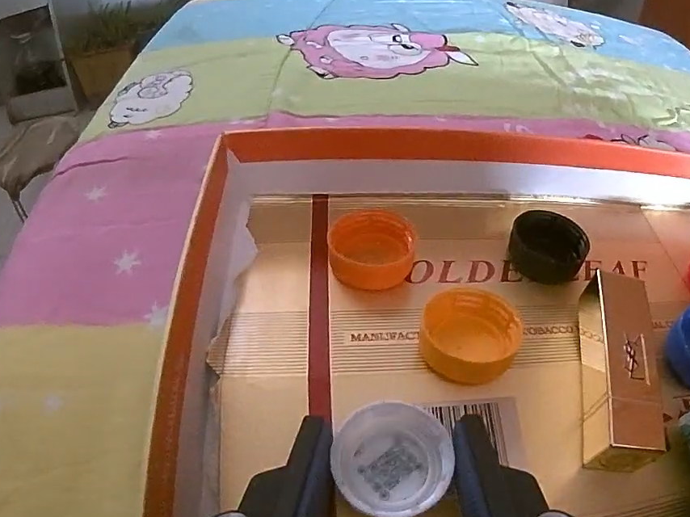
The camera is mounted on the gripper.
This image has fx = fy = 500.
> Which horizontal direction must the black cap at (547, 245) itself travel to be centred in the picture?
Left
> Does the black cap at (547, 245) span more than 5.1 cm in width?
No
